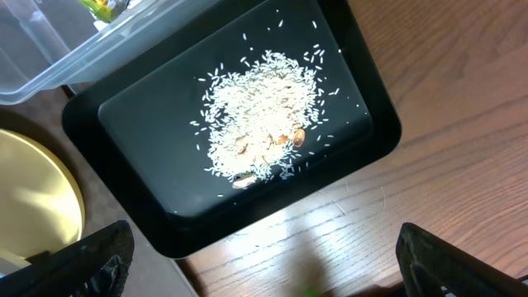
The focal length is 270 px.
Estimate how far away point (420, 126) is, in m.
0.280
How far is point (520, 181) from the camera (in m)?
0.296
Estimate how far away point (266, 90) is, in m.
0.265
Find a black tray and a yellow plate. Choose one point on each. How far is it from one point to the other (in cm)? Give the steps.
Black tray: pixel (127, 118), depth ≈ 27.7 cm
Yellow plate: pixel (41, 198), depth ≈ 29.9 cm
Gap across the image ≈ 14.0 cm
Depth gap = 29.9 − 27.7 = 2.2 cm
Total distance = √(gap across the image² + depth gap²) = √(14.0² + 2.2²) = 14.2 cm
